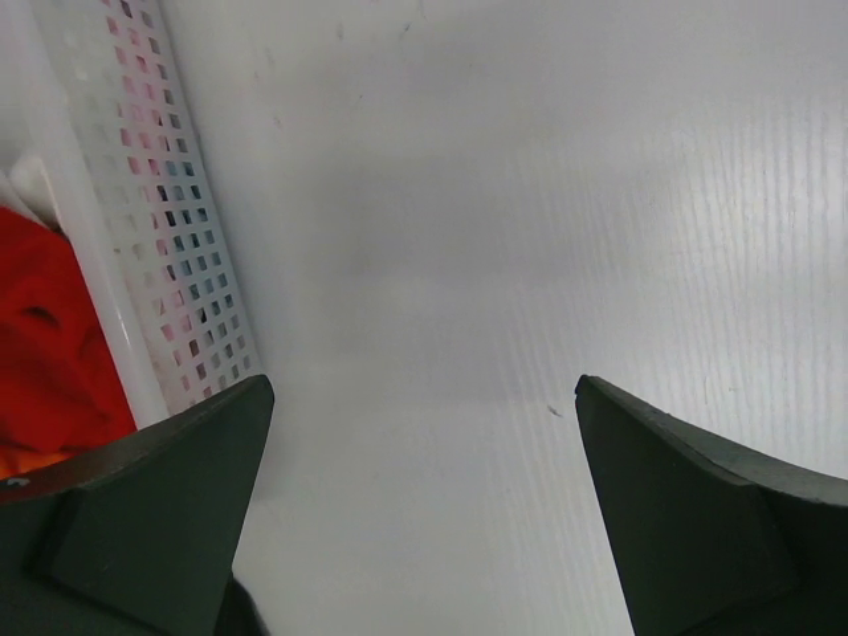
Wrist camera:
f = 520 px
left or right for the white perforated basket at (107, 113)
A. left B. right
A. left

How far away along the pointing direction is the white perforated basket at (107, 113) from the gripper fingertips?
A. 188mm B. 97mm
B. 97mm

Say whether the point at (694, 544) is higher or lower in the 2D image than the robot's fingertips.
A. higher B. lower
B. lower

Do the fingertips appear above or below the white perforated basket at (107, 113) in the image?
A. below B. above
A. below

